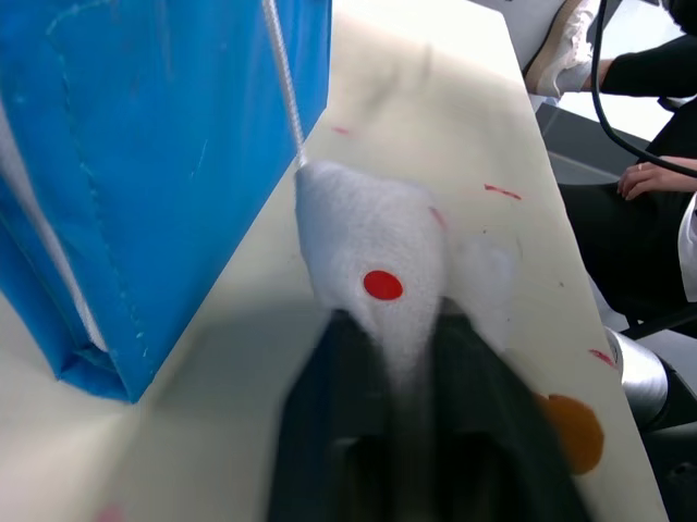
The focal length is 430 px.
Operator: Is it the case that the surface at <445, 30> is closer to the camera than the spot at <381, 272>? Reply YES or NO.
Robot: NO
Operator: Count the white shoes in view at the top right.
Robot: There is one white shoe in view.
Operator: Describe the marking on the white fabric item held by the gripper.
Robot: a solid red dot
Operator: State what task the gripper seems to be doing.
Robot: It seems to be handling a small white cloth item attached to a cord beside a blue object.
